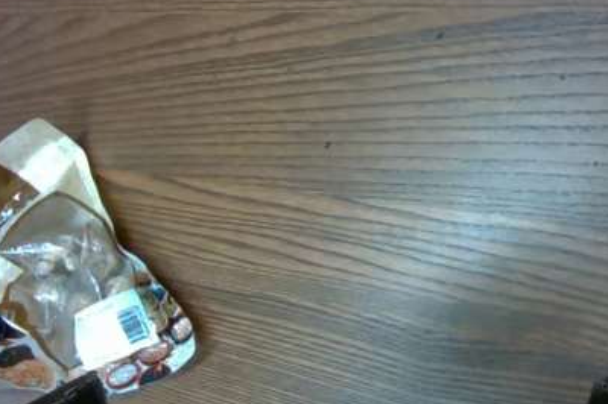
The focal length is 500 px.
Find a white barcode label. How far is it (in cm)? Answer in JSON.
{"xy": [113, 324], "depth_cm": 32.3}
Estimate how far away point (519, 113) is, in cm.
28.6
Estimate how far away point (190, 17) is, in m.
0.359
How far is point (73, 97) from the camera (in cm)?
39.0
